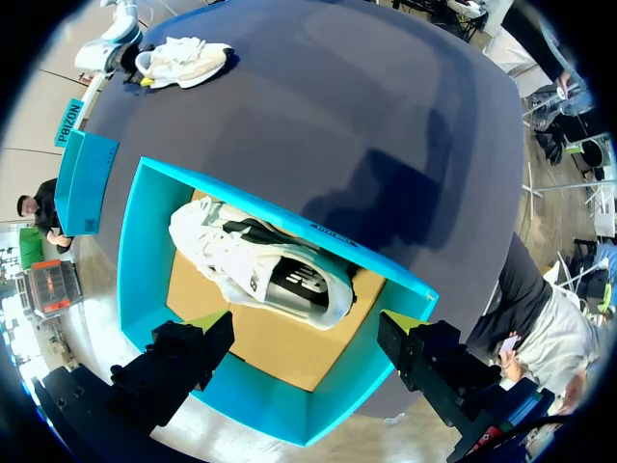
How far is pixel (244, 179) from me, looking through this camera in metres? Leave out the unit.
0.313
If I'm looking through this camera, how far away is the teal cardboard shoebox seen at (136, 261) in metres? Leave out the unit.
0.237
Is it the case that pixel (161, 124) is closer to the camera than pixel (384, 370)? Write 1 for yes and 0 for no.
0
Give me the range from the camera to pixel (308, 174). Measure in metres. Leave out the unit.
0.299
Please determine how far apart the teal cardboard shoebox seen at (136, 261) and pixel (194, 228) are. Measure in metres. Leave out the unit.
0.130
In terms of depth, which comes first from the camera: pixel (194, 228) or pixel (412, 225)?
pixel (194, 228)
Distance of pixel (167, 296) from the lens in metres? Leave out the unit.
0.346
